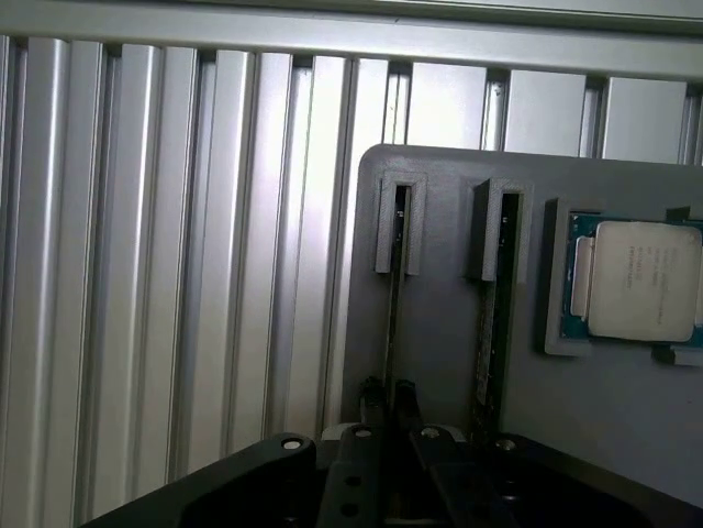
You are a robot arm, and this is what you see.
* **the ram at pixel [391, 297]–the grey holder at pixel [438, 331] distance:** 2.3 cm.
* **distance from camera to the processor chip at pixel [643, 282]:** 15.1 cm.
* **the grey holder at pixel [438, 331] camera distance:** 16.6 cm.
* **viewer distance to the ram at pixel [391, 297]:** 16.3 cm.
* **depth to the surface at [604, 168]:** 16.4 cm.
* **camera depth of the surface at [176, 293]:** 18.1 cm.
